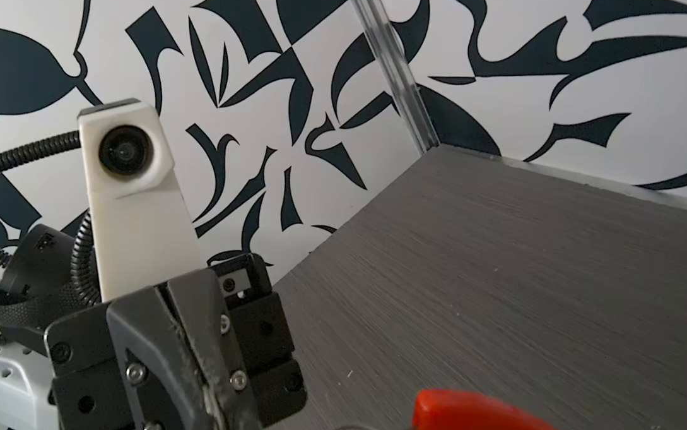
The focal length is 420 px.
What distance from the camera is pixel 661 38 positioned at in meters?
0.500

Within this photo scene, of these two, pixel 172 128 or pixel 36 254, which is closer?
pixel 36 254

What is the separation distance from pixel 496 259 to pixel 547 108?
209mm

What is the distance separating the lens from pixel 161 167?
0.157 m

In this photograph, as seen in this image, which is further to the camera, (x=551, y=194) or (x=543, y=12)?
(x=551, y=194)

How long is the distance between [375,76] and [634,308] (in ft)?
1.682

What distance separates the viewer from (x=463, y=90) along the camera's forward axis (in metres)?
0.750

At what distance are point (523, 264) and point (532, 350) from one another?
0.371 feet

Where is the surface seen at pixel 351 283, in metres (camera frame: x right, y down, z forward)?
(0.004, 0.098, 0.674)

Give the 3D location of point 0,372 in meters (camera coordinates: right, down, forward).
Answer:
(-0.229, 0.102, 0.243)

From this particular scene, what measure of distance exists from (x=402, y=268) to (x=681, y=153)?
1.045 feet

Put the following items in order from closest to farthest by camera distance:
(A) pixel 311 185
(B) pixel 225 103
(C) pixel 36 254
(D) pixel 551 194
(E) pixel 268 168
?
(C) pixel 36 254 → (D) pixel 551 194 → (B) pixel 225 103 → (E) pixel 268 168 → (A) pixel 311 185

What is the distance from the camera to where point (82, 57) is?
0.553 m

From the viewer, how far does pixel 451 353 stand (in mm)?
527

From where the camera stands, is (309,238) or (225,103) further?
(309,238)

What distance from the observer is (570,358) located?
47.6 centimetres

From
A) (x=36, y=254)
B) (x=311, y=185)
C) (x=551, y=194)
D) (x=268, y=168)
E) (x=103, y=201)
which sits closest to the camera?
(x=103, y=201)

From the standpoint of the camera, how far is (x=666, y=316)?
47.7 cm

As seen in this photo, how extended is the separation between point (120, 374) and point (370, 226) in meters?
0.616

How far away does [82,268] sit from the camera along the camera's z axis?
0.650 feet

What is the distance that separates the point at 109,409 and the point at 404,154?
2.650 ft

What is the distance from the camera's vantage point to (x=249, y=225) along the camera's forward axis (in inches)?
30.60

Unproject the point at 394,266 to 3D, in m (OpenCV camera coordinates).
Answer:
(0.066, 0.070, 0.667)
